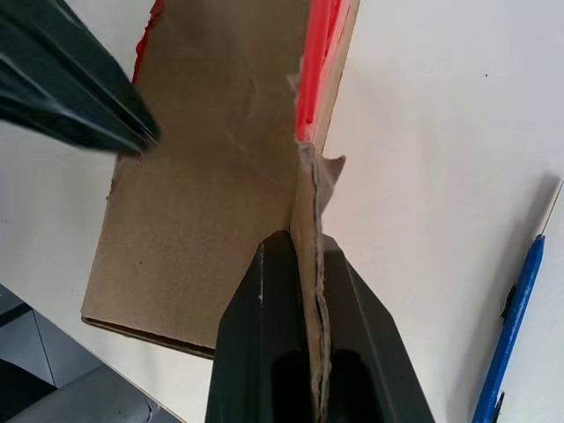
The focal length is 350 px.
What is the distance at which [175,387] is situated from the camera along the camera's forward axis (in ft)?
0.64

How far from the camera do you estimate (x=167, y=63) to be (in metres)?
0.12

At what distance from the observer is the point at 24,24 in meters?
0.07

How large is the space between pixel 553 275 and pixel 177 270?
0.19m

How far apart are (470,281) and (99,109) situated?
0.610 feet

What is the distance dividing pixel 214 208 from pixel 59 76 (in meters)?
0.05

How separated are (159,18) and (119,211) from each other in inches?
2.74

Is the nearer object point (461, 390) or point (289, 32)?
point (289, 32)

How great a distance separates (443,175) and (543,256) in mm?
65

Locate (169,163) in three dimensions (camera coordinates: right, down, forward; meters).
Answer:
(-0.034, -0.015, 0.110)

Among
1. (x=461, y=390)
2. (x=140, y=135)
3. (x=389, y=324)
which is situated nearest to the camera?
(x=389, y=324)

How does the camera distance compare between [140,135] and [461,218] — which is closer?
[140,135]

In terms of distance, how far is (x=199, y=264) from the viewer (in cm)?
10.5

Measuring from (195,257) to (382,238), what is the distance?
11.8 cm

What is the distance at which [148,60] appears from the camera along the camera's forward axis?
11.9cm

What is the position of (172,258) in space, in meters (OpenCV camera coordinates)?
(-0.032, 0.014, 0.106)

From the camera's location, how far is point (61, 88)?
0.08 metres

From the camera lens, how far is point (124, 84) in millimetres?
87

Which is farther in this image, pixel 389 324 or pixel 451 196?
pixel 451 196

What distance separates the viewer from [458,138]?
193 millimetres

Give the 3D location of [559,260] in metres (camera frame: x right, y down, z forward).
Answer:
(0.148, 0.026, 0.180)

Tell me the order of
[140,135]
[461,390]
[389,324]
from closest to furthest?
[389,324] < [140,135] < [461,390]

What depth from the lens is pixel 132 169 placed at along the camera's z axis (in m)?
0.11
